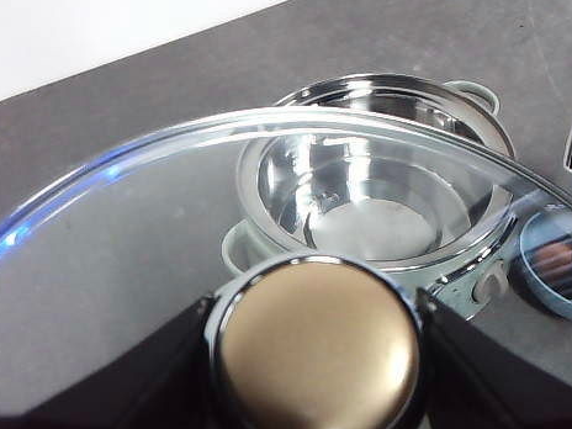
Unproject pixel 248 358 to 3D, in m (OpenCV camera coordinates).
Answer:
(-0.007, 0.025, 0.100)

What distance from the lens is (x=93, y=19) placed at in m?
0.80

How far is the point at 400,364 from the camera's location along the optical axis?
0.10 metres

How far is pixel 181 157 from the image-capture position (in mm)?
198

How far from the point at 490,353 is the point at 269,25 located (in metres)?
0.85

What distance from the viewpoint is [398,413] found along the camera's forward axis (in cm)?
9.4

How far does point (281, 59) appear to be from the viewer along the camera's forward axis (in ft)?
2.67

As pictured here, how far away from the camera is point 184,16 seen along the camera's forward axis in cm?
86.7

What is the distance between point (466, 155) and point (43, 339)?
472 mm

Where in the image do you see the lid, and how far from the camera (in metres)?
[98, 257], 0.600 metres

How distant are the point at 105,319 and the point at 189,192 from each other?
171mm

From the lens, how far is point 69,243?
62.0cm

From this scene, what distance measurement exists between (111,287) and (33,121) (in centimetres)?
33.7

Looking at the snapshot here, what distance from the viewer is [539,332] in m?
0.50

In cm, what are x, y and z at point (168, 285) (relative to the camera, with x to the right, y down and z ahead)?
(-11.6, 7.0, 56.3)

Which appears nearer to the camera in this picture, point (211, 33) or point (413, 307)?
point (413, 307)

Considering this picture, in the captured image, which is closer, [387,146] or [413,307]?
[413,307]

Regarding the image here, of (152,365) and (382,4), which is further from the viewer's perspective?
(382,4)
